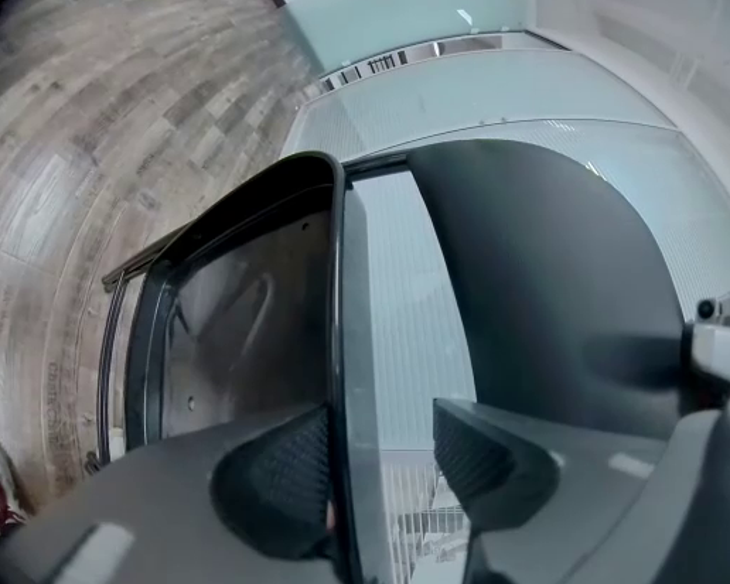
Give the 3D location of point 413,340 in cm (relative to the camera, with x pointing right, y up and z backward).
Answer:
(12.3, -12.3, -52.5)

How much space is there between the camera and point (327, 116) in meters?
1.168

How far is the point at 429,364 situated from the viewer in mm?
491

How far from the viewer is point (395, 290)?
58.8 cm

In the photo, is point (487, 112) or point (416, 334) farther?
point (487, 112)

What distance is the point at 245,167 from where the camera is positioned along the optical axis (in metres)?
0.898

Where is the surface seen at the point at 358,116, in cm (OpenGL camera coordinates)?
(-5.8, 97.1, -100.4)

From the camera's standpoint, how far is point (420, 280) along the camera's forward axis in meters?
0.563

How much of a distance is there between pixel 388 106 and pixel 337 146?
1.174 feet

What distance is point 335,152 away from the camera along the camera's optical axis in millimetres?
953

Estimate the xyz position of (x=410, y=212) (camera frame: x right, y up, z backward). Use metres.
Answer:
(0.142, 0.253, -0.644)

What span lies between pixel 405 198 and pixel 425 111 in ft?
1.855

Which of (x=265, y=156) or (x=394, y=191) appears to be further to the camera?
(x=265, y=156)

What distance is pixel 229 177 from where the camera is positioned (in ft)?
2.674

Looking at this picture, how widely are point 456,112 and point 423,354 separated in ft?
3.278

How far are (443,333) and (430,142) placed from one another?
73.0 cm

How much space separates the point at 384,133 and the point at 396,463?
49.17 inches

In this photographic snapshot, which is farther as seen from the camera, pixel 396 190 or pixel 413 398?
pixel 396 190

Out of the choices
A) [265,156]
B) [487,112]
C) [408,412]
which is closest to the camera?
[408,412]

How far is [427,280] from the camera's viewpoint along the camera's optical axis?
0.553 m

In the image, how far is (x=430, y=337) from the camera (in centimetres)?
50.8

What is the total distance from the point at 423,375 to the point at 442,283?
0.242 metres

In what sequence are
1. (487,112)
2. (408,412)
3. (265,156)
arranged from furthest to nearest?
(265,156)
(487,112)
(408,412)
